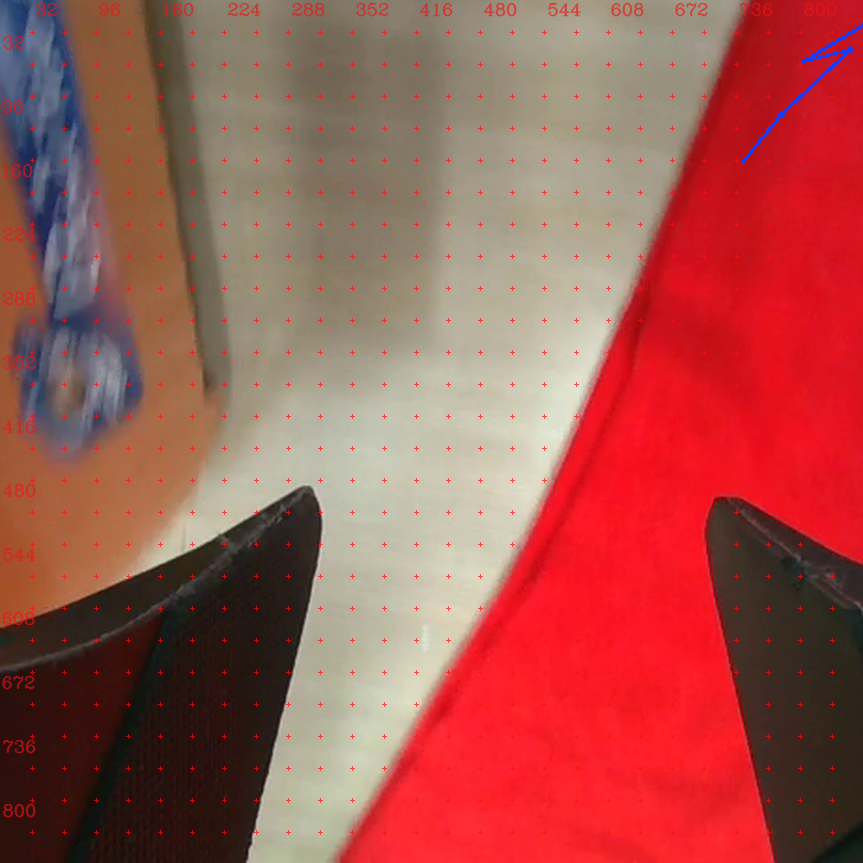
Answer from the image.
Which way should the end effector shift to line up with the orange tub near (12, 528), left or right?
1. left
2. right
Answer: 1.
